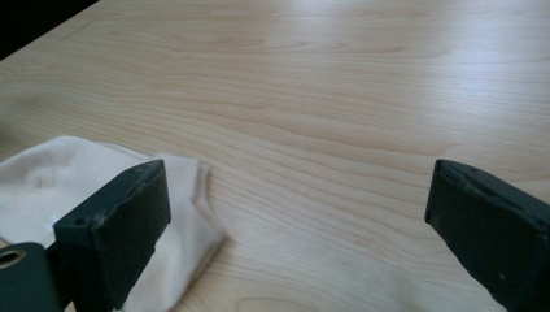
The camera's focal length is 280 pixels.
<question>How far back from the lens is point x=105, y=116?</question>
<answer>266 millimeters</answer>
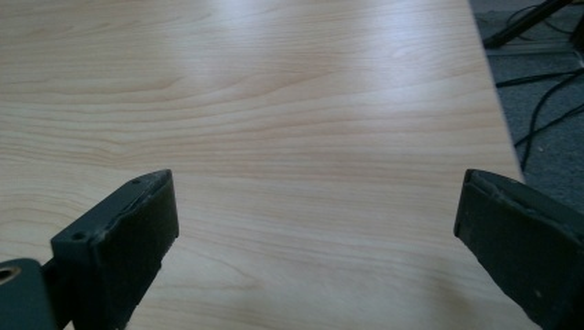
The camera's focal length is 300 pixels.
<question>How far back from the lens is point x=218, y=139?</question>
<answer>175 millimeters</answer>
